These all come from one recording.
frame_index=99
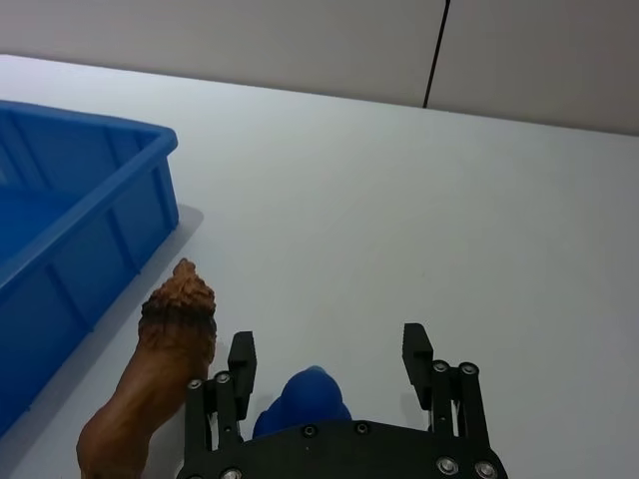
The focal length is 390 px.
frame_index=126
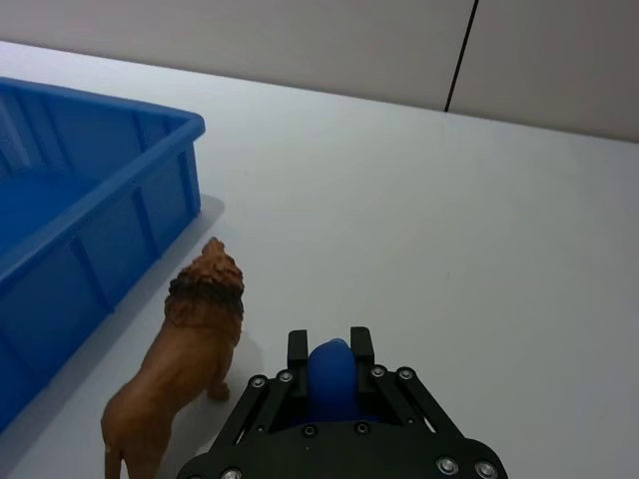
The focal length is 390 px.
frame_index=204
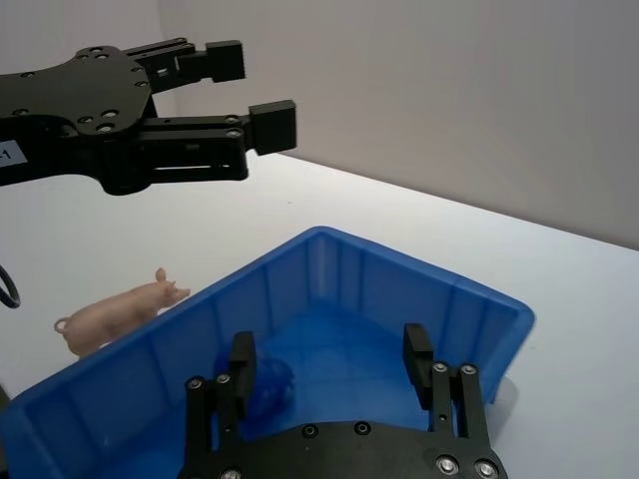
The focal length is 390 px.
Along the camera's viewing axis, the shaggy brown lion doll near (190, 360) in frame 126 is 15.1 cm out.
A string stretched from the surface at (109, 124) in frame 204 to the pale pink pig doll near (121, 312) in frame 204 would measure 19.2 cm.
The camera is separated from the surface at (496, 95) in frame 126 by 45.9 cm.
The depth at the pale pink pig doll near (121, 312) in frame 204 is 28.6 cm.
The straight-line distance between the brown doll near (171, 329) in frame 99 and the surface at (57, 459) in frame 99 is 8.6 cm.
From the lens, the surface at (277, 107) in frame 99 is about 45.5 cm away.
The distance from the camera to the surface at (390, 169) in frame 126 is 36.4 cm.
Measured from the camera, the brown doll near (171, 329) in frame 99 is 16.0 cm away.
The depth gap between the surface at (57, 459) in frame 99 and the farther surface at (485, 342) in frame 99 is 5.8 cm.
